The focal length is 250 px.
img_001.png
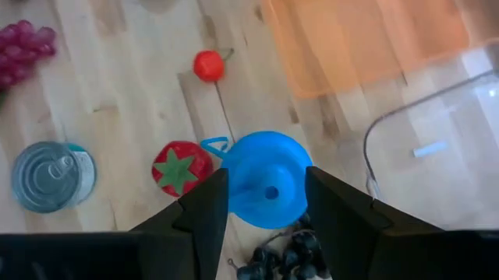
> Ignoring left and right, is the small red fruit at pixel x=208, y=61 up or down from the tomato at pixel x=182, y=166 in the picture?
Up
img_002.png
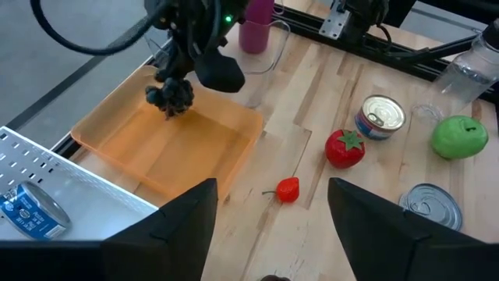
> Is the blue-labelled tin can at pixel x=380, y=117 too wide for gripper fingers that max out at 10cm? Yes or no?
No
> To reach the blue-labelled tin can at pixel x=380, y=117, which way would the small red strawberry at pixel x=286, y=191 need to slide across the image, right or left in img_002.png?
Right
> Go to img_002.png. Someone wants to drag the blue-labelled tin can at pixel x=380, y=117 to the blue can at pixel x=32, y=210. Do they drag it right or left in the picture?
Left
